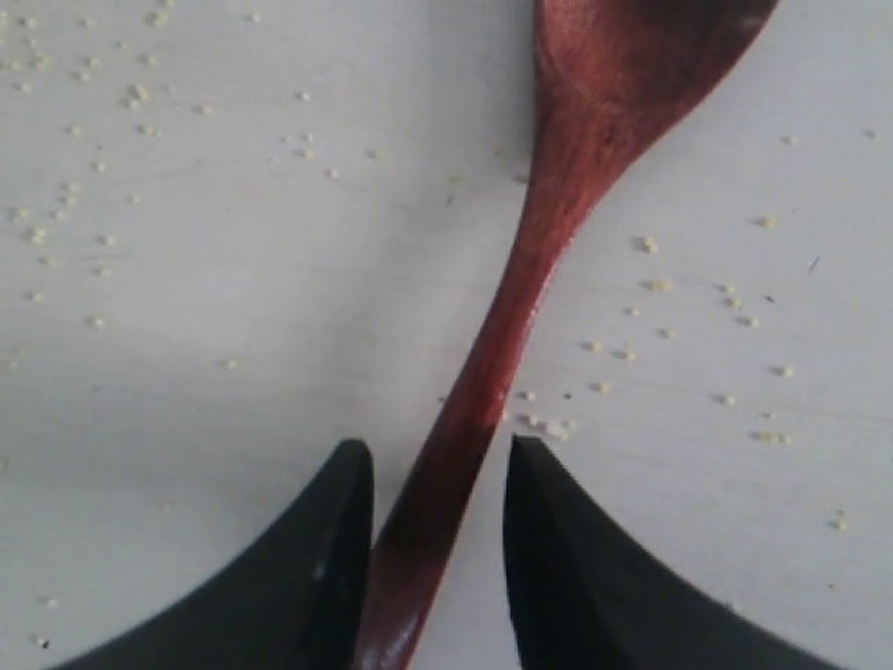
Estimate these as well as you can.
Q: Need the vertical delta between the gripper's pointing axis and the wooden spoon in tool coordinates. Round it.
A: 7 centimetres up
Q: The wooden spoon sits on which side of the fingers, left or right?
A: right
Q: Along the gripper's forward direction, how far do the fingertips have left to the wooden spoon? Round it.
A: approximately 3 centimetres
